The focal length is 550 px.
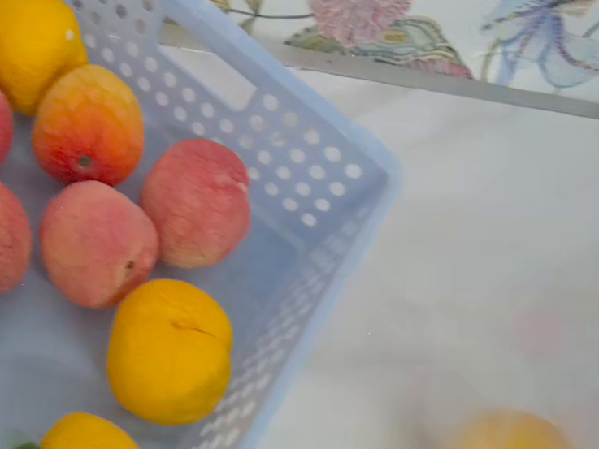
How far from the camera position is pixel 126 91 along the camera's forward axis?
0.962ft

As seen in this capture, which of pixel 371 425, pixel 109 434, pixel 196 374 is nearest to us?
pixel 109 434

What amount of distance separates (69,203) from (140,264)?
45 millimetres

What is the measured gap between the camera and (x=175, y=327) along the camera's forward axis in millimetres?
241

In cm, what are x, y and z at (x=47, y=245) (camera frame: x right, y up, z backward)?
(-11.9, -0.8, -24.0)

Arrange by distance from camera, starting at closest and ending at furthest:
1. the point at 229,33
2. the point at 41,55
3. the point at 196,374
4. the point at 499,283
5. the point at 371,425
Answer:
the point at 196,374
the point at 41,55
the point at 229,33
the point at 371,425
the point at 499,283

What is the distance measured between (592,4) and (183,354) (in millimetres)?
518

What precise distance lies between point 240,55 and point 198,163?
6.0cm

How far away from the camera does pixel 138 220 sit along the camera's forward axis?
0.264 metres

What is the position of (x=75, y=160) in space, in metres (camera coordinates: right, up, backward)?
(-0.119, 0.033, -0.279)

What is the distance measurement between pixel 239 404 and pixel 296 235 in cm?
14.6

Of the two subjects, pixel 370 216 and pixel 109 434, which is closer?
pixel 109 434

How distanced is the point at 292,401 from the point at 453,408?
0.370 feet

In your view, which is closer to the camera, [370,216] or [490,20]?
[370,216]

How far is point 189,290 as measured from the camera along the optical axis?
26.1cm

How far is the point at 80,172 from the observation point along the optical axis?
0.285 meters

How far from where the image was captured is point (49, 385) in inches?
9.75

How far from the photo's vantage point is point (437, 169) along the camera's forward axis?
0.484m

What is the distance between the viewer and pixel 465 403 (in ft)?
1.256

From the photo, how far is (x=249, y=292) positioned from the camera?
0.339m

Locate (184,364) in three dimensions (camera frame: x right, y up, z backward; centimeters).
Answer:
(-5.1, -5.8, -23.4)

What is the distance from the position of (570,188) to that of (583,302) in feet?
0.347

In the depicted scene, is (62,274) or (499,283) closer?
(62,274)
